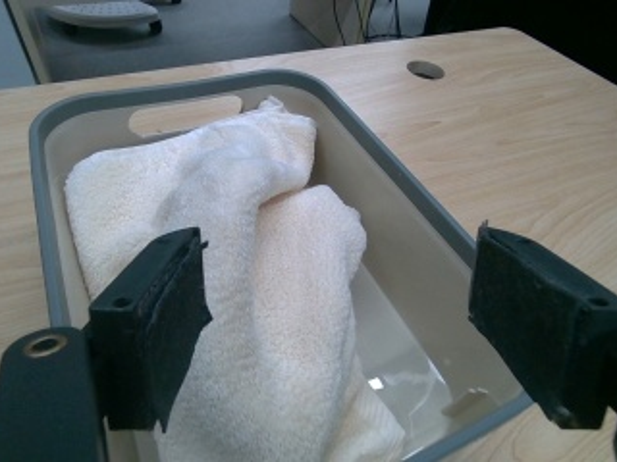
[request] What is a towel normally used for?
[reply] A towel is normally used for drying things or wiping them.
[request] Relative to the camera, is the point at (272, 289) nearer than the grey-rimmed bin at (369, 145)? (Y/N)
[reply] Y.
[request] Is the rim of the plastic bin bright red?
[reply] No, the rim is grey.
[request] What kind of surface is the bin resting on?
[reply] A light wood-look table
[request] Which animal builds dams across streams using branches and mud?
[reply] The beaver
